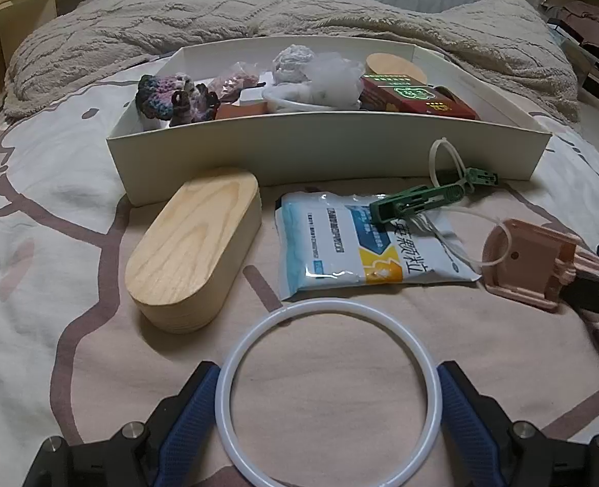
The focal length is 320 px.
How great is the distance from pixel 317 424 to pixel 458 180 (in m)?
0.18

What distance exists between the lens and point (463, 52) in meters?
0.43

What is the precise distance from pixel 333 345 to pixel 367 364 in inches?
0.60

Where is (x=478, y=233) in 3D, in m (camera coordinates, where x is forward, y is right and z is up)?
(0.166, 0.105, 0.009)

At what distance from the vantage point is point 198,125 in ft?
0.48

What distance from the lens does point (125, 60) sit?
1.405 ft

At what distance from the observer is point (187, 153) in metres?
0.16

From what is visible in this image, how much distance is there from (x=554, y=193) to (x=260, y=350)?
26.8 centimetres

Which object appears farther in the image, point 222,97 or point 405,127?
point 222,97

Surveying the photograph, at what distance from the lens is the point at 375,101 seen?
0.23m

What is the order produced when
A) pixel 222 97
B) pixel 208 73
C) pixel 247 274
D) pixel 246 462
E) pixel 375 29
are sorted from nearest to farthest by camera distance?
pixel 246 462 < pixel 247 274 < pixel 222 97 < pixel 208 73 < pixel 375 29

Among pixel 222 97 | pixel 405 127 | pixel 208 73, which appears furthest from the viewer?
pixel 208 73

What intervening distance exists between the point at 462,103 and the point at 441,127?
12.8 cm

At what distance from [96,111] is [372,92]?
0.31m

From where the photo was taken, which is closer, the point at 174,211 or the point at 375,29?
the point at 174,211

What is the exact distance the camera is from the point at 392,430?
9.2 cm

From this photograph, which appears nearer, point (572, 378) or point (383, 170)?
point (572, 378)

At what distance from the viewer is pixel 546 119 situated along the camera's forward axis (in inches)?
14.04

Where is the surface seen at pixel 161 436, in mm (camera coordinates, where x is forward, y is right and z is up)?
(66, -38, -50)

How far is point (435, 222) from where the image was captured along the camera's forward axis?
168 mm

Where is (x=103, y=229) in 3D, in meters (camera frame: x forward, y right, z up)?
(0.163, -0.119, 0.012)

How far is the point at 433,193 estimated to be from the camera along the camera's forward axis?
0.493 feet

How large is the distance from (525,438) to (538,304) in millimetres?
98
